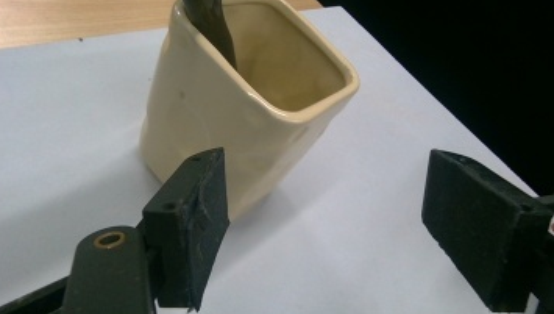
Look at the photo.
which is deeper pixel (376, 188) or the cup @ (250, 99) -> pixel (376, 188)
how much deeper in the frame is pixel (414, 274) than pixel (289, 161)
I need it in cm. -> 8.2
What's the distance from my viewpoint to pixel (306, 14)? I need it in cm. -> 47.0
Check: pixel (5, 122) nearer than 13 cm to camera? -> no
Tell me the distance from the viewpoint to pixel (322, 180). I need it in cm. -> 29.0
